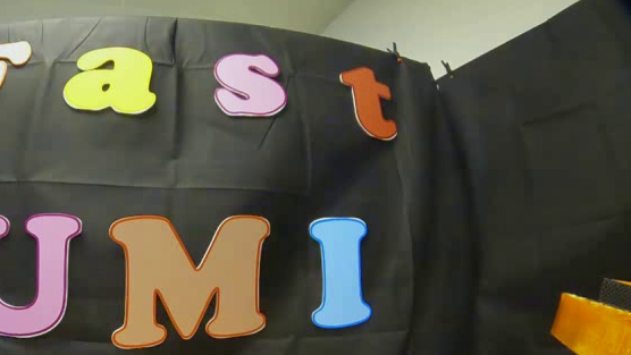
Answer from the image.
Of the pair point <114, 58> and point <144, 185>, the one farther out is point <114, 58>.
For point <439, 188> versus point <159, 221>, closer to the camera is point <159, 221>.
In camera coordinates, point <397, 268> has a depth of 808 mm.
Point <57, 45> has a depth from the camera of 728 mm.
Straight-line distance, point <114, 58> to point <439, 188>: 903 mm.
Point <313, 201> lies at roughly 822 mm from the camera.
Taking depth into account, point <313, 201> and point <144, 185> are 376 mm apart.
